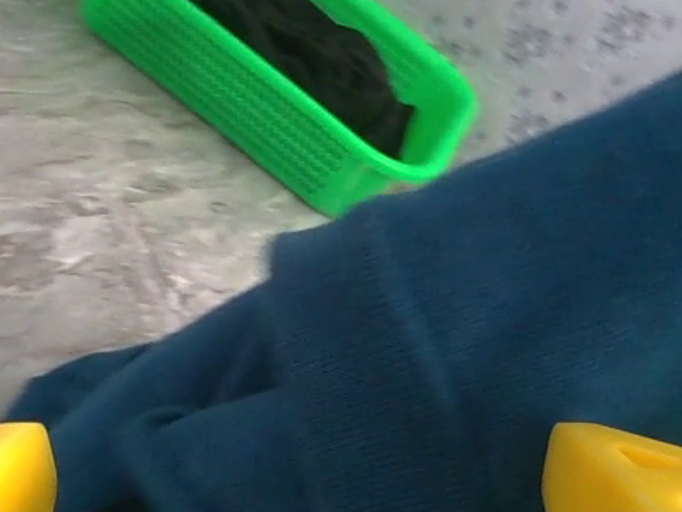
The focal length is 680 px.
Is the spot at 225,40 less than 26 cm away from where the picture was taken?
nope
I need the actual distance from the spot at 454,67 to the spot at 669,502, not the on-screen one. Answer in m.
roughly 0.673 m
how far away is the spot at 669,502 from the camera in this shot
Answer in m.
I'd say 0.073 m.
